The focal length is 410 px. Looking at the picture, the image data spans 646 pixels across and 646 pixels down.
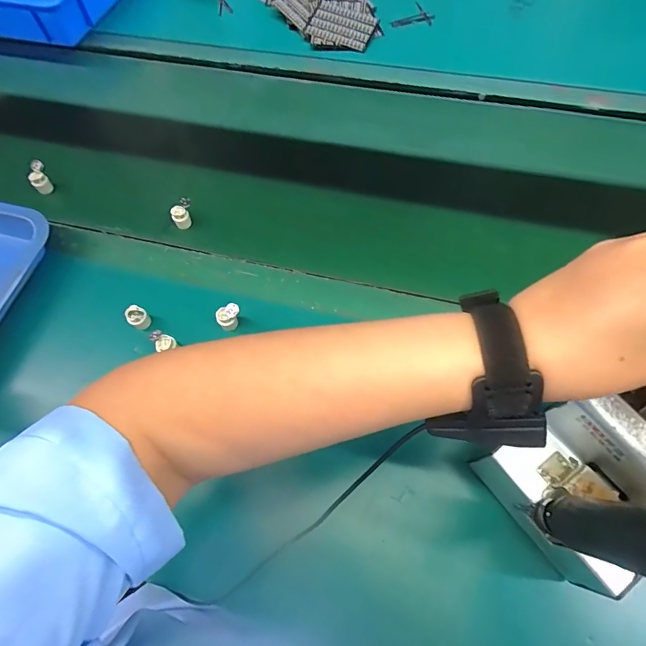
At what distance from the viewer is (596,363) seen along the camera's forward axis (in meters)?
0.201

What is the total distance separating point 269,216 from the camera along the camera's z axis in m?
0.776

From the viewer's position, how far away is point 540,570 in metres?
0.367

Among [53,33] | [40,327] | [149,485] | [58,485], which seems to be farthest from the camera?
[53,33]

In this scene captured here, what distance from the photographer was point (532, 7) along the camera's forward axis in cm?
79.6

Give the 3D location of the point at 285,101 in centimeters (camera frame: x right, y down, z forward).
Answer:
(-6.1, -36.2, 67.6)

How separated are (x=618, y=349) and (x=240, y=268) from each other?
15.98 inches

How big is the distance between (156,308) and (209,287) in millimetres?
74

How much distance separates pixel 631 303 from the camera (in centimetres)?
18.8

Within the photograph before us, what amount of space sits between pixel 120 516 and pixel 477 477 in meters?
0.320

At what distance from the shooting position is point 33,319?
49.2 centimetres

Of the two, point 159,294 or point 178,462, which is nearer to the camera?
point 178,462

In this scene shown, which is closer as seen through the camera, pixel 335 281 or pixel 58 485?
pixel 58 485

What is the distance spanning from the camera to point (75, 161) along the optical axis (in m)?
0.641

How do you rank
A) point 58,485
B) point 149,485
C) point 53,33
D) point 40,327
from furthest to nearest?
point 53,33
point 40,327
point 149,485
point 58,485

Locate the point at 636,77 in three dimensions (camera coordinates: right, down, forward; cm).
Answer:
(66.8, -52.2, 88.2)

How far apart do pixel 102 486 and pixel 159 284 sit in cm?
37.3

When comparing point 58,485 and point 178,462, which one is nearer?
point 58,485

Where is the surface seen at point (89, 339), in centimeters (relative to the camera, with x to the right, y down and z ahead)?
(-28.4, 2.0, 50.5)

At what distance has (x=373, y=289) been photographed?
49.3 cm

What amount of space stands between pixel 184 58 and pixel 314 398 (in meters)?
0.830

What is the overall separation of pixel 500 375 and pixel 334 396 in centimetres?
8.7

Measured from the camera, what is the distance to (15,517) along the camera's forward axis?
0.175 metres
